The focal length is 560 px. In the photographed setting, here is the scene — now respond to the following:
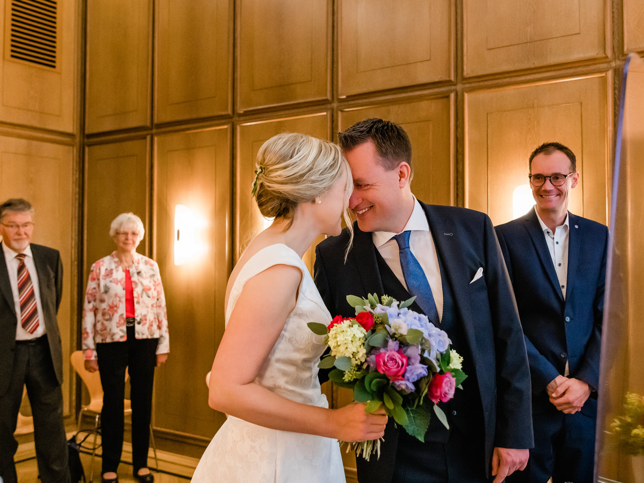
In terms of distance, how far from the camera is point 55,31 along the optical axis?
6068 mm

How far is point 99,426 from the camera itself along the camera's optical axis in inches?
197

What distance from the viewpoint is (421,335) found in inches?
57.1

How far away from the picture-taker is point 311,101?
15.6 feet

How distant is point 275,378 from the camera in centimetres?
169

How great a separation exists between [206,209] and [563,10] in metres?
3.35

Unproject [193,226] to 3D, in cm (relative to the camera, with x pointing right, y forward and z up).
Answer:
(-123, 540, 15)

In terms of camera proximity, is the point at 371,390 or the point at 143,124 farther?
the point at 143,124

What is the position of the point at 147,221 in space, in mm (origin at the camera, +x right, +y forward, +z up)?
(-1773, 5687, 198)

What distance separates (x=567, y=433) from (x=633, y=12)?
8.28 ft

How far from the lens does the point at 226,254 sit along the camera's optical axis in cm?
519

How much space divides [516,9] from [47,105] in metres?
4.81

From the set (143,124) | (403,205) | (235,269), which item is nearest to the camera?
(235,269)

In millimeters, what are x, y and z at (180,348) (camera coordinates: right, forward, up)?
(-1369, 5432, -1030)

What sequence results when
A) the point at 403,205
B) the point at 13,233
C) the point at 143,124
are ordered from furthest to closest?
the point at 143,124, the point at 13,233, the point at 403,205

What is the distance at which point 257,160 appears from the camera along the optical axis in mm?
1815

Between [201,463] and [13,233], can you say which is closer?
[201,463]

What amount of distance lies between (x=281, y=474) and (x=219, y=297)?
3.64m

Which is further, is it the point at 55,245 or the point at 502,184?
the point at 55,245

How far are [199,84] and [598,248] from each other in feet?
12.9

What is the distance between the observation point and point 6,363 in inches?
164

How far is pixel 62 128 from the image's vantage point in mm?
6147

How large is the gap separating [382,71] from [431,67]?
0.40 m
